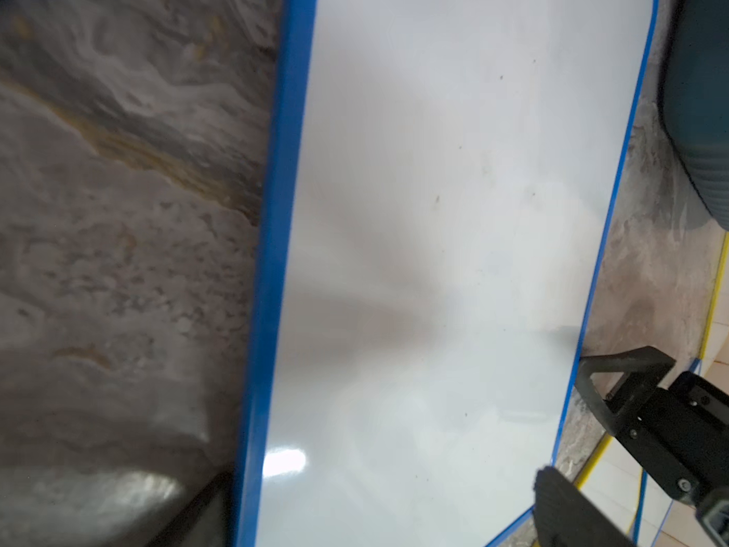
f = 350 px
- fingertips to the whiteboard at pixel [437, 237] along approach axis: 49mm.
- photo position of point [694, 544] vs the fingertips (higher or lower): Lower.
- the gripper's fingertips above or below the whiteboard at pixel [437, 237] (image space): Below.
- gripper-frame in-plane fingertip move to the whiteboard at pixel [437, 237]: Right 17mm, then up 48mm.
